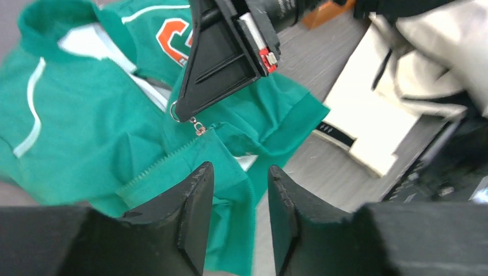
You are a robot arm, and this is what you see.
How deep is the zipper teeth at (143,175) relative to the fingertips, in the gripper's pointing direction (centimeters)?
4.2
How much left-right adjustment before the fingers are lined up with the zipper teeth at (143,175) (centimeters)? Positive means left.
+9.3
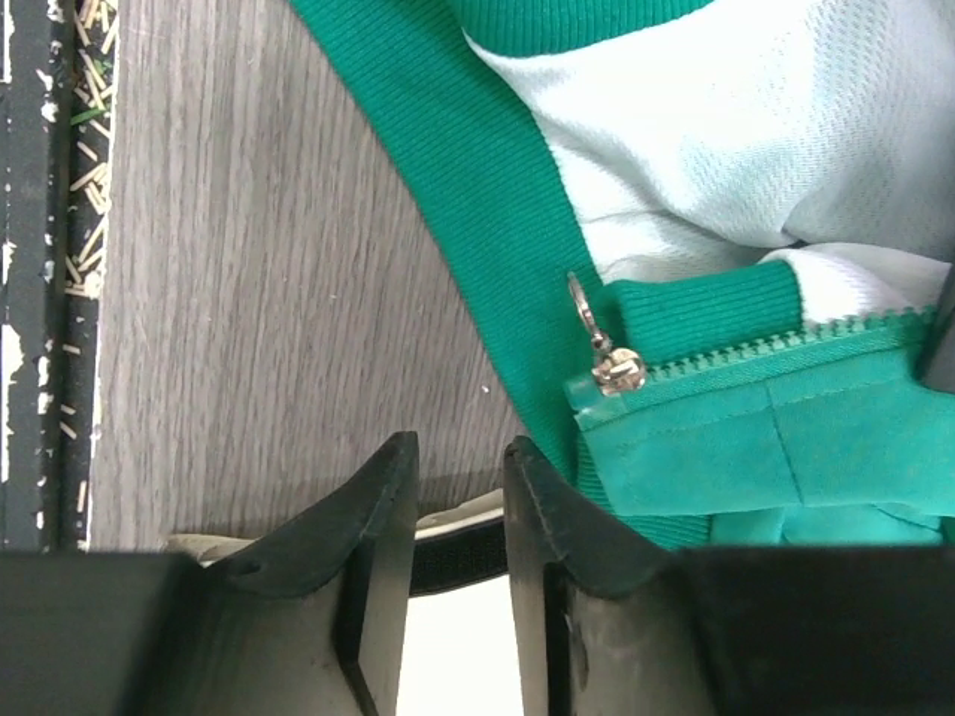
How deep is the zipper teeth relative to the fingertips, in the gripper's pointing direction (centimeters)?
1.6
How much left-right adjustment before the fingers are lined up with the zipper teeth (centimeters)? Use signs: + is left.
-8.4
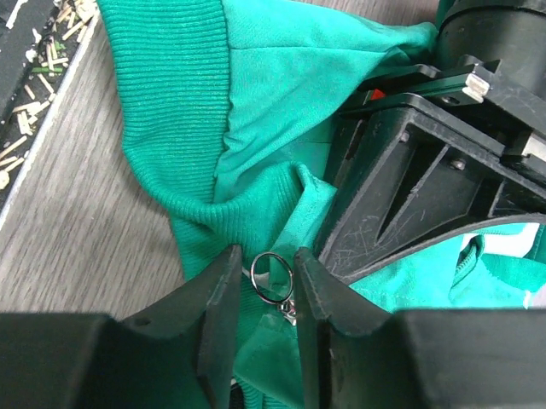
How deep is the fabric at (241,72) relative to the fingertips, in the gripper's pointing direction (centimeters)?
4.5
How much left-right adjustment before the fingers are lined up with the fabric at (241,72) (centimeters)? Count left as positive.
+0.9
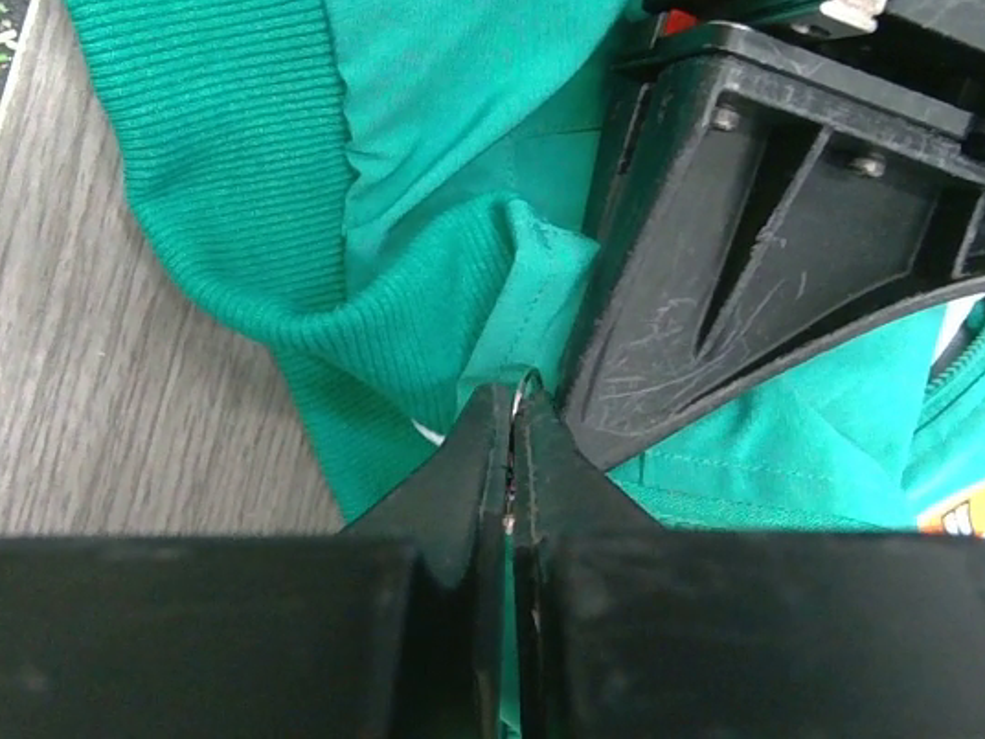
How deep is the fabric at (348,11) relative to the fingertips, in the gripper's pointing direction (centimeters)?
4.1
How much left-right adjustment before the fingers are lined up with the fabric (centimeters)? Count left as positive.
+2.7
